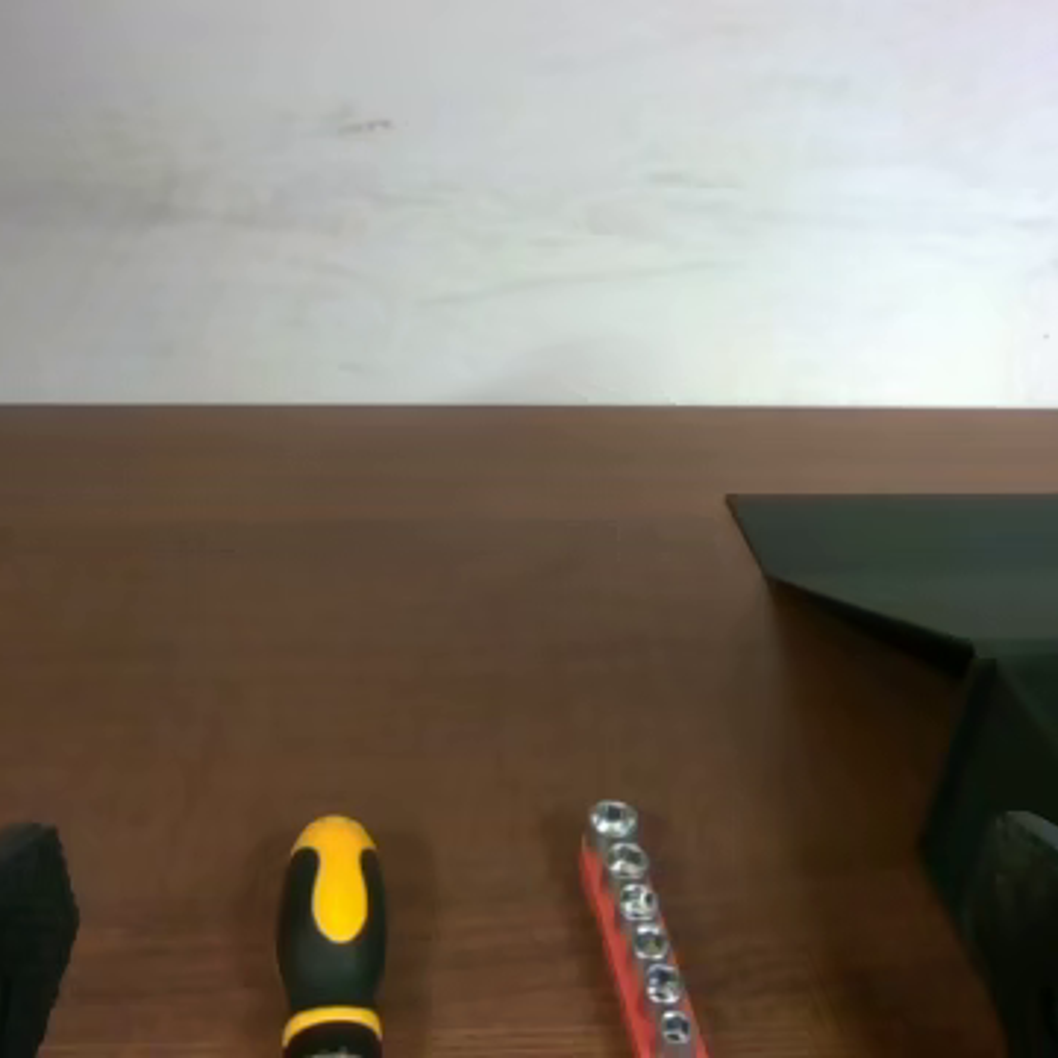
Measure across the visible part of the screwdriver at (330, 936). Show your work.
Real size: about 2.8 cm
Edge pixels: (277, 936), (383, 936)
Size in the image = 383 - 277 = 106 px
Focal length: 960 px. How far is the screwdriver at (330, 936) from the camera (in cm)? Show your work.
Depth = focal length * real size / size in the image = 960 * 2.8 / 106 = 25.4 cm
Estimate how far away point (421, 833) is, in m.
0.316
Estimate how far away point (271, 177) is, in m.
0.538
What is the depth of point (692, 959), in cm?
27.9
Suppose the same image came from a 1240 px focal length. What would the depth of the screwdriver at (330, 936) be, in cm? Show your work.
Depth = focal length * real size / size in the image = 1240 * 2.8 / 106 = 32.8 cm
